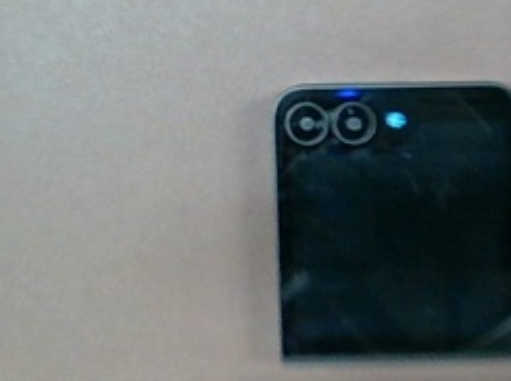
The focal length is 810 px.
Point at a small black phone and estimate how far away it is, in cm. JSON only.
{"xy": [395, 173], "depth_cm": 23.1}
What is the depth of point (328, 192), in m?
0.23
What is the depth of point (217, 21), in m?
0.24
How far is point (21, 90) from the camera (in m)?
0.24
